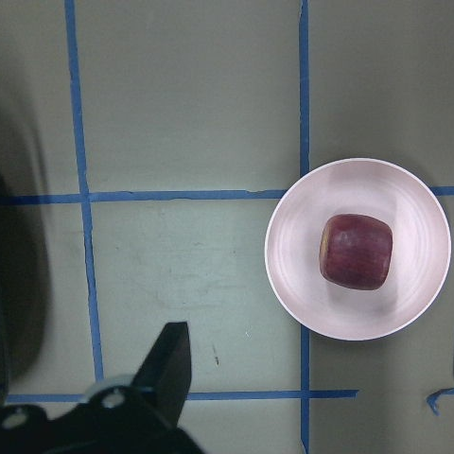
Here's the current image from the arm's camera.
[request] how much left or right till im lined up with the plate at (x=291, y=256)
Use mm.
[reply] left by 16
[request] I need to center on the apple. Shift left or right?
[reply] right
[request] Tool tip moves 600 millimeters along its heading. Still short of the plate afterwards?
[reply] No.
[request] How far does the hand have to reach forward to get level with the apple (mm)? Number only.
[reply] 252
